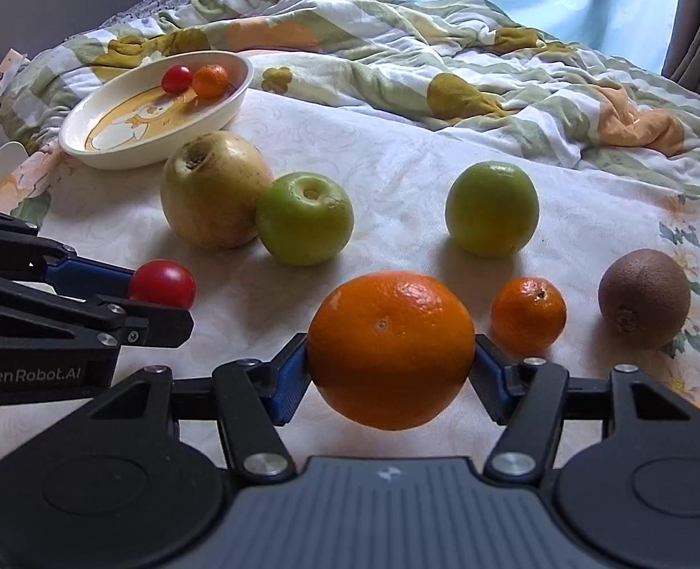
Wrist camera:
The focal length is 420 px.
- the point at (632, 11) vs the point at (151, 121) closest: The point at (151, 121)
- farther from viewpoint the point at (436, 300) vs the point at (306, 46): The point at (306, 46)
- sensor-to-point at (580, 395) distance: 84 mm
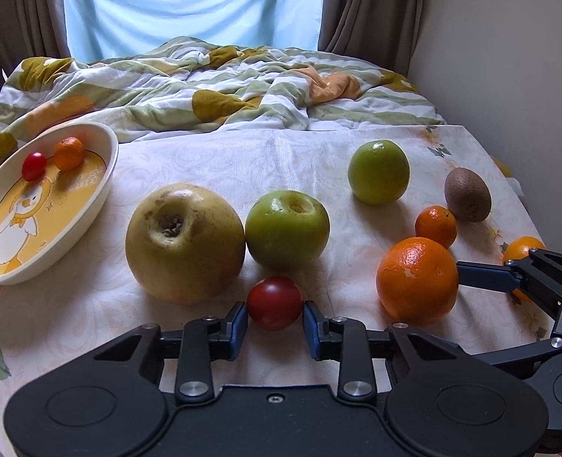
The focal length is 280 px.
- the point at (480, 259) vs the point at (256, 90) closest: The point at (480, 259)
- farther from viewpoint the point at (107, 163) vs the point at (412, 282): The point at (107, 163)
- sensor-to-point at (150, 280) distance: 129 mm
